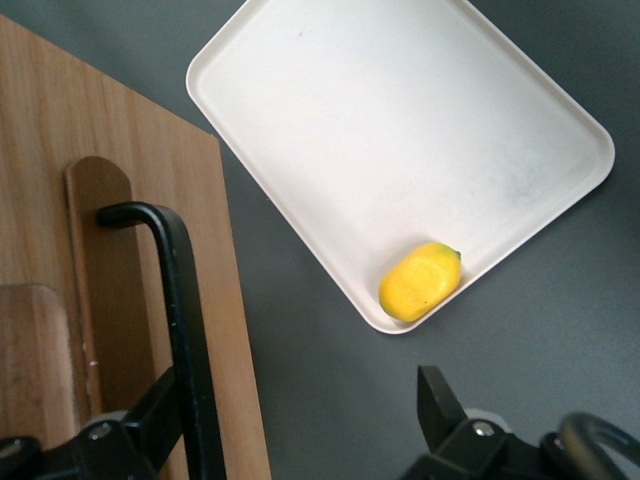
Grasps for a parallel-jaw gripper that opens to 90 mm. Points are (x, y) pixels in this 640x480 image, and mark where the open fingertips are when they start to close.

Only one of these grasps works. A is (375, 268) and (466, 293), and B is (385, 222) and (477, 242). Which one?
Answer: A

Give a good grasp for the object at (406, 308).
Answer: [[395, 251], [447, 308]]

